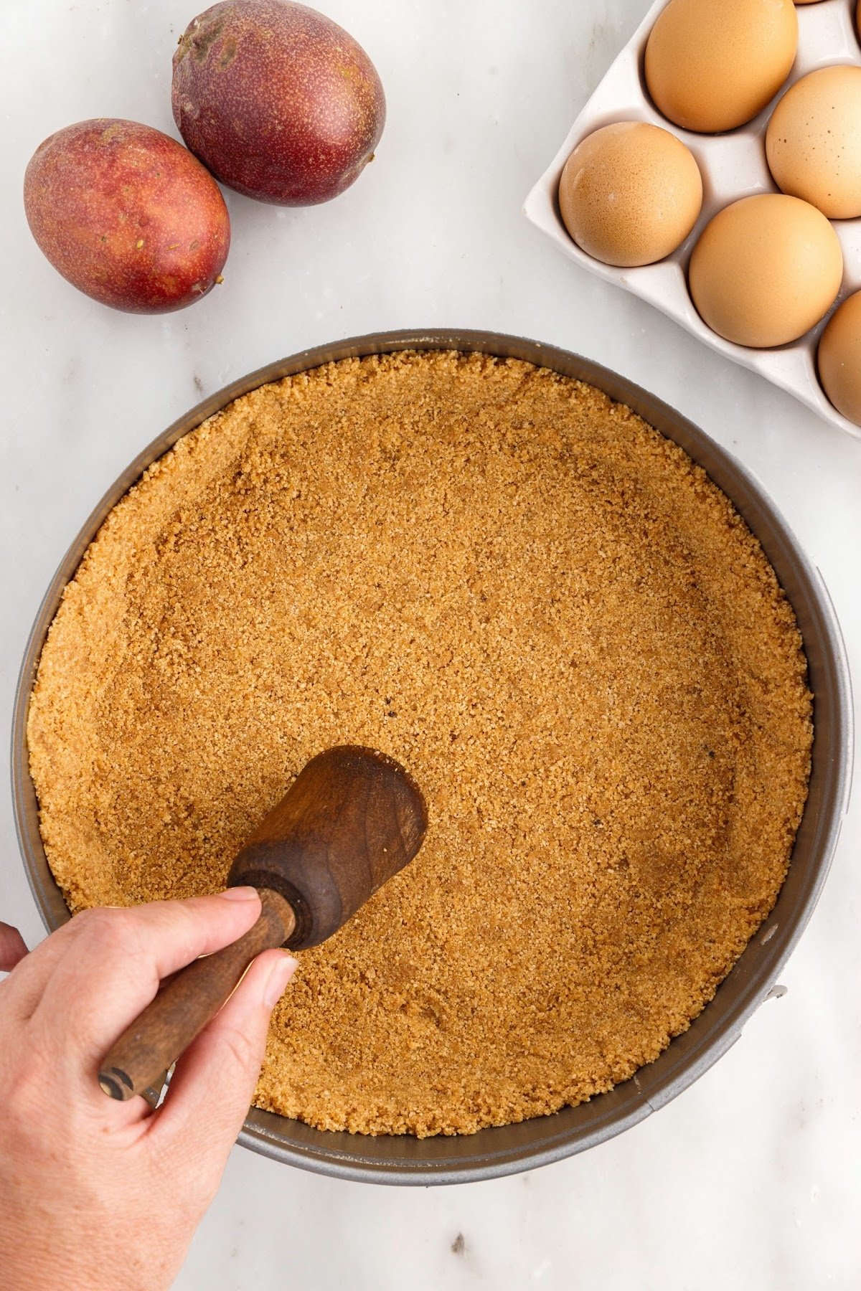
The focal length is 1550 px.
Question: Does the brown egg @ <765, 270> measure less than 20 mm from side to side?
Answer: No.

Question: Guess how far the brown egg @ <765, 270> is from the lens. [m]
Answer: 0.447 m.

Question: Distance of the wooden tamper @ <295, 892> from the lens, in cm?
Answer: 42.5 cm.

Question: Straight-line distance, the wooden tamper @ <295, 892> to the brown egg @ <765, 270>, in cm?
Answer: 22.2 cm.

